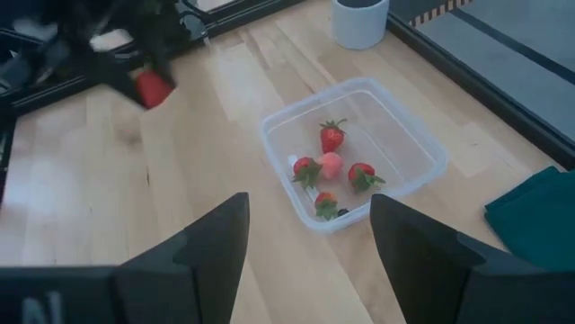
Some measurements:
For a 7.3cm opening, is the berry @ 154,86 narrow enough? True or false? true
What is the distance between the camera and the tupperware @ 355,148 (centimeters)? Somewhere near 39.9cm.
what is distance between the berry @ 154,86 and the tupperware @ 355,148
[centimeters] Straight line: 25.7cm.
